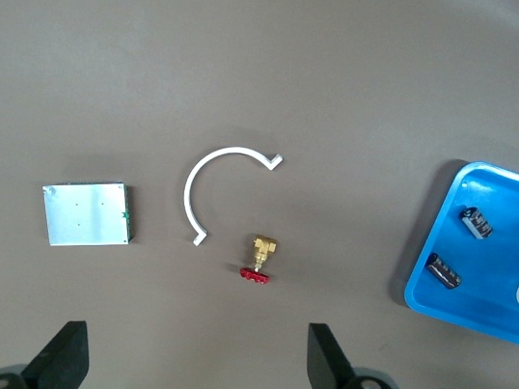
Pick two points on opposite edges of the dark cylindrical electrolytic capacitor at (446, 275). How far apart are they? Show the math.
Actual size ≈ 6.7 cm
Edges: (428, 258), (457, 286)
Apparent size = √((457 - 428)² + (286 - 258)²) = 40 px
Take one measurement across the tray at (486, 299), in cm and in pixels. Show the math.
Actual size ≈ 26.3 cm
Edges: (463, 325), (511, 172)
Apparent size = √((511 - 463)² + (325 - 172)²) = 160 px
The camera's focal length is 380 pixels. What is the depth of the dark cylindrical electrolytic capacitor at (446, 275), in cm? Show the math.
Depth = focal length × actual size / apparent size = 380 × 6.7 / 40 = 63.6 cm
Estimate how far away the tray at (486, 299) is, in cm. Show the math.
Depth = focal length × actual size / apparent size = 380 × 26.3 / 160 = 62.5 cm
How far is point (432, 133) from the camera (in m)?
0.60
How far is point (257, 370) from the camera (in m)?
0.68
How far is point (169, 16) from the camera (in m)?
0.57
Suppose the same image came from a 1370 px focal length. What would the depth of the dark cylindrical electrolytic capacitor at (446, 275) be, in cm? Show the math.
Depth = focal length × actual size / apparent size = 1370 × 6.7 / 40 = 229.5 cm
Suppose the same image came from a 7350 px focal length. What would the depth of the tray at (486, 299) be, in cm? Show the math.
Depth = focal length × actual size / apparent size = 7350 × 26.3 / 160 = 1208.2 cm
